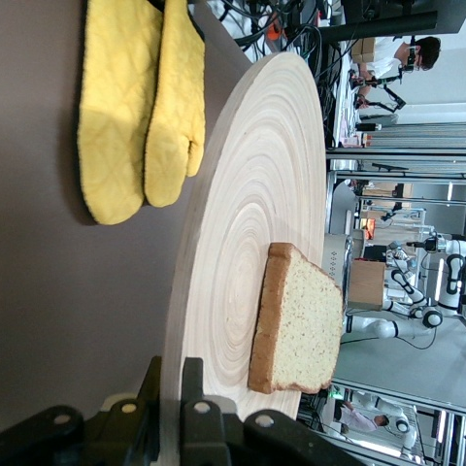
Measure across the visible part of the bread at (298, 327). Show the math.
Physical size ≈ 10.0 cm
Edges: (289, 389), (309, 262)
Size in pixels = √((309 − 289)² + (389 − 262)²) = 129 px
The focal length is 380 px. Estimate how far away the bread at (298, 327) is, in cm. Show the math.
Depth = focal length × physical size ÷ size in pixels = 380 × 10.0 ÷ 129 = 29.5 cm
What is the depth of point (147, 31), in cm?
36.3
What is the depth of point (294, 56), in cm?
21.6
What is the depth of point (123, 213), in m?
0.361
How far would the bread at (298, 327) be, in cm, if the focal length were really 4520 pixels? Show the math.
Depth = focal length × physical size ÷ size in pixels = 4520 × 10.0 ÷ 129 = 350.4 cm
